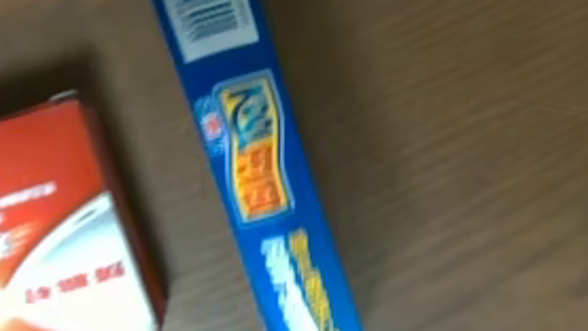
Taking 6.5 in as the threshold, is the point at (117, 223) beyond it from the camera? Answer yes or no. -> Yes
Let me know whether the point at (136, 281) is farther from the camera than 5 in. Answer yes or no. -> Yes
Please tell me the depth of the point at (170, 32) as seen from the camera. (in inches) Use a full sentence. -> Seen from the camera, the point at (170, 32) lies at a depth of 6 in.
